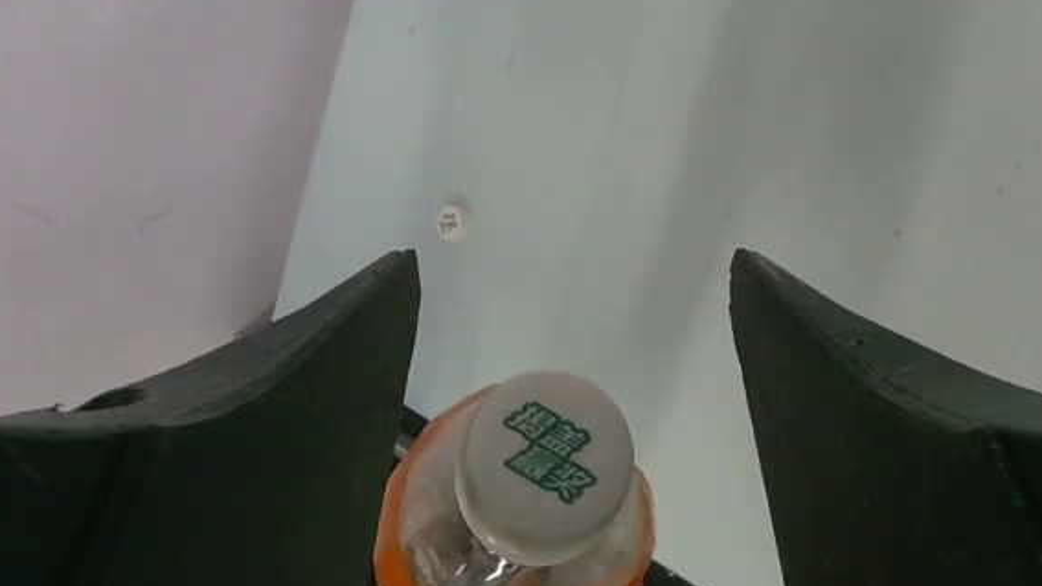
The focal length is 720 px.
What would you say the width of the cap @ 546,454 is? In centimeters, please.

3 cm or so.

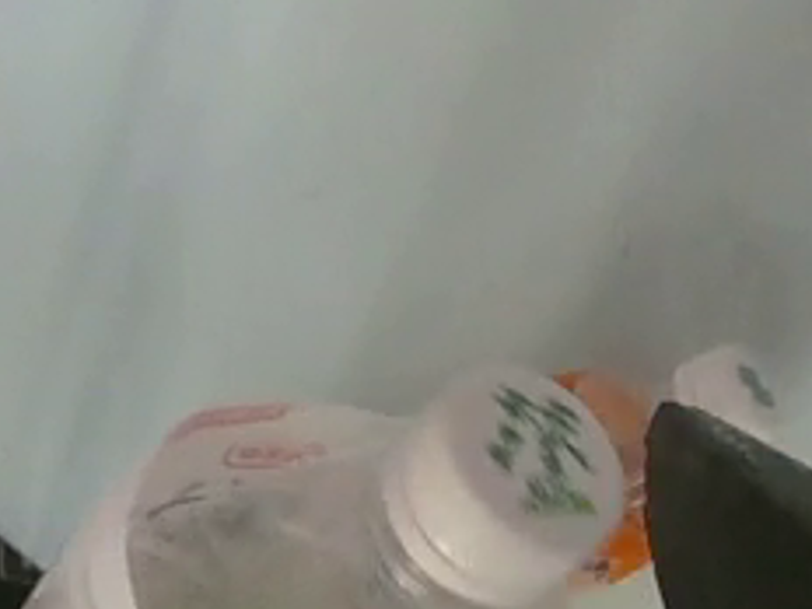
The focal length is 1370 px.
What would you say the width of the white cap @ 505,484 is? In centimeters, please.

3 cm or so.

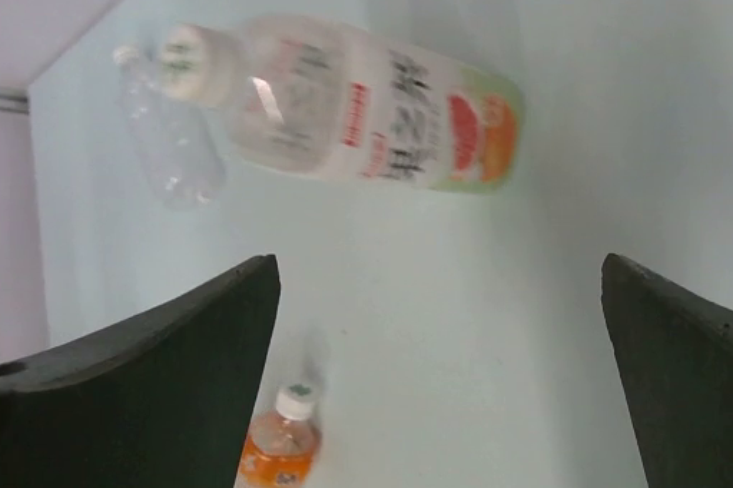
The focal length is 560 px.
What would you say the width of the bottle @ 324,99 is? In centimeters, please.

7 cm or so.

